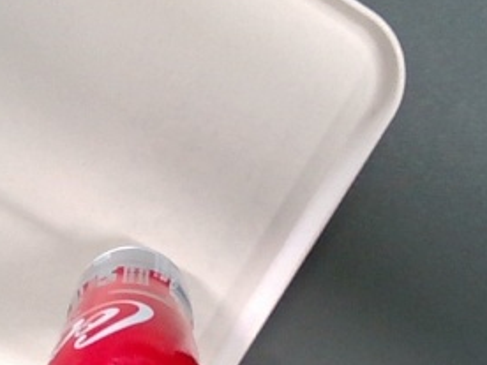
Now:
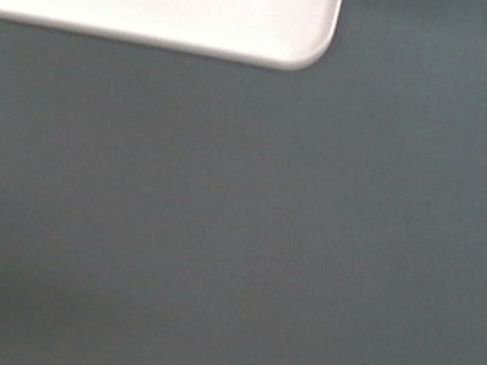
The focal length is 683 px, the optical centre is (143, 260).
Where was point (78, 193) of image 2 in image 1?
out of view
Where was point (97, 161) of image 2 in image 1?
out of view
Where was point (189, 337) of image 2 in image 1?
out of view
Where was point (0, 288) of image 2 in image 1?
out of view
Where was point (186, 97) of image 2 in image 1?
out of view
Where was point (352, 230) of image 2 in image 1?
out of view
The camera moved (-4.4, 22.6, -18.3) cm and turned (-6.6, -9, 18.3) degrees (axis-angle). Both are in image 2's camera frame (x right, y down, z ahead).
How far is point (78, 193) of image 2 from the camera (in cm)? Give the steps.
Match in image 1: out of view, so can't triangulate
Depth ≈ 57.4 cm
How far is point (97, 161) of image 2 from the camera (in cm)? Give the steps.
Match in image 1: out of view, so can't triangulate
Depth ≈ 56.6 cm
